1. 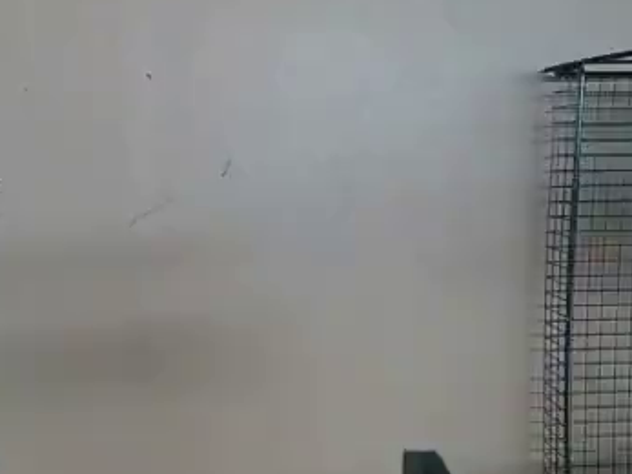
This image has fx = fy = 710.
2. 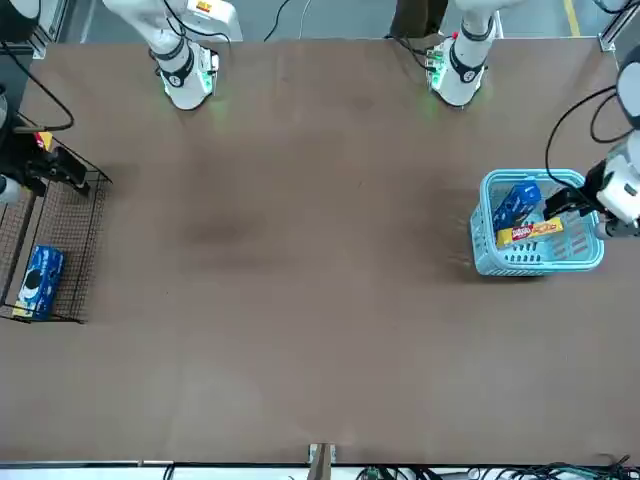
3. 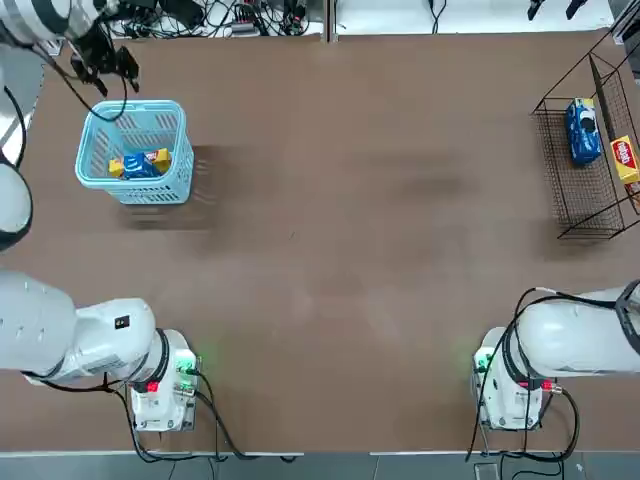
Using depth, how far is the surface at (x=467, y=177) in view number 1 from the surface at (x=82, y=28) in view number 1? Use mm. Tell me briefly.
Roughly 341 mm in a straight line.
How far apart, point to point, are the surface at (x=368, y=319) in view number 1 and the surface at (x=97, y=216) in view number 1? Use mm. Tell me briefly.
246 mm
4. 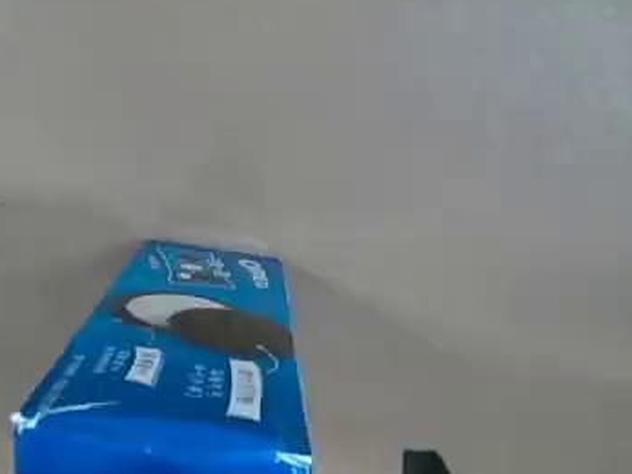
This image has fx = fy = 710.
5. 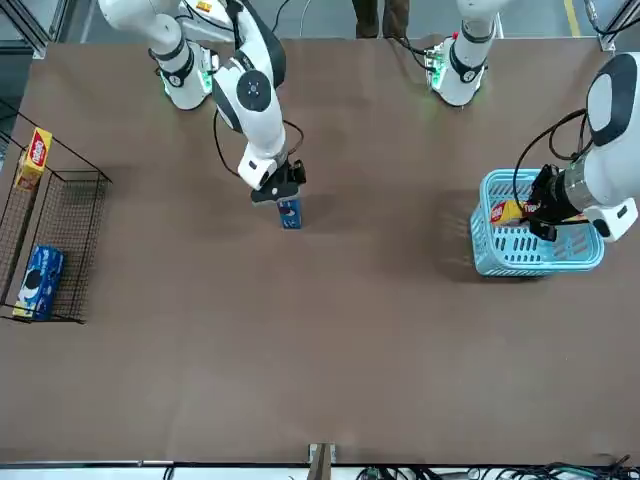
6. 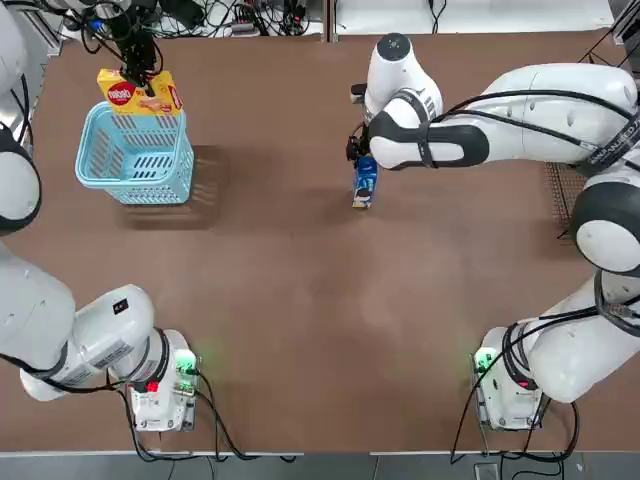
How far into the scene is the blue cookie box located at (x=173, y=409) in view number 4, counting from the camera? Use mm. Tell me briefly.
147 mm.
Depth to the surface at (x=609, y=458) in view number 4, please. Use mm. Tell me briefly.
The depth is 338 mm.
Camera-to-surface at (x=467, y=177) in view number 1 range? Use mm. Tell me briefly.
604 mm from the camera.
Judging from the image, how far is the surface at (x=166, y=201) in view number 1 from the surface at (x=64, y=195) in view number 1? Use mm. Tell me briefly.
I'd say 86 mm.
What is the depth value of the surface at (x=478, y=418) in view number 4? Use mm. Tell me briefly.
It's 330 mm away.
